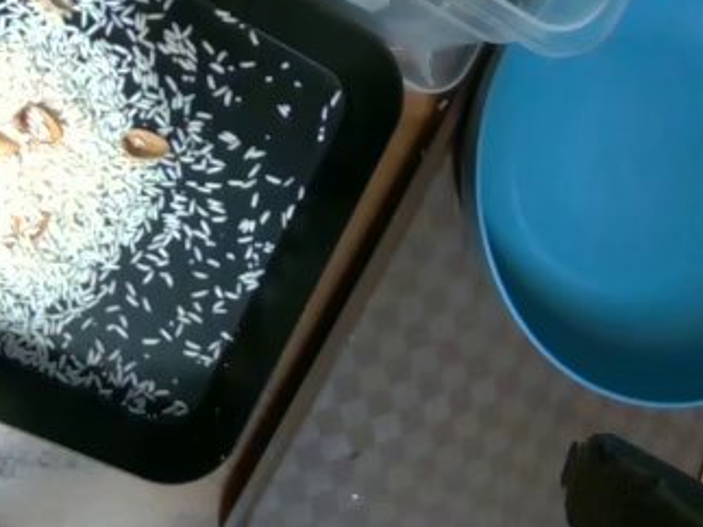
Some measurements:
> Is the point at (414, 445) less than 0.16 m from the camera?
no
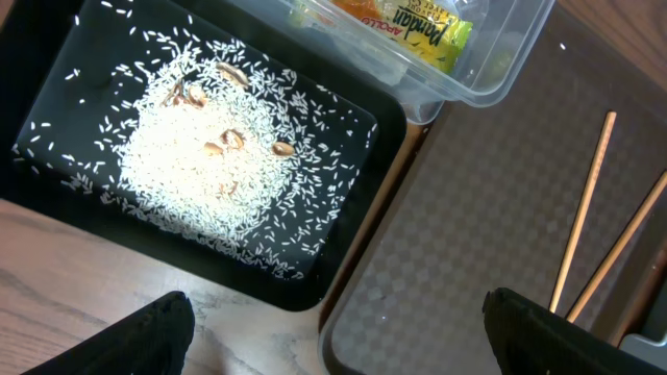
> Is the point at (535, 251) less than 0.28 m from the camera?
no
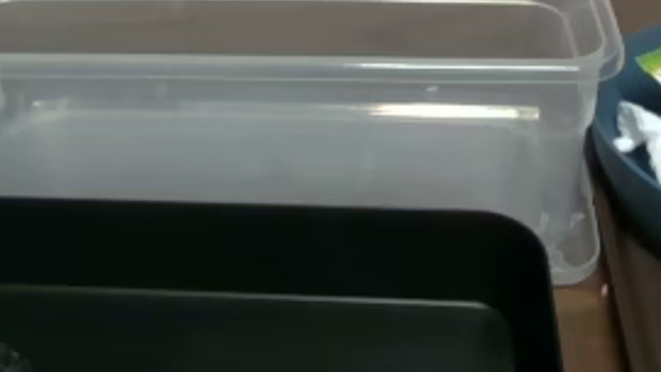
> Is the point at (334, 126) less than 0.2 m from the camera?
no
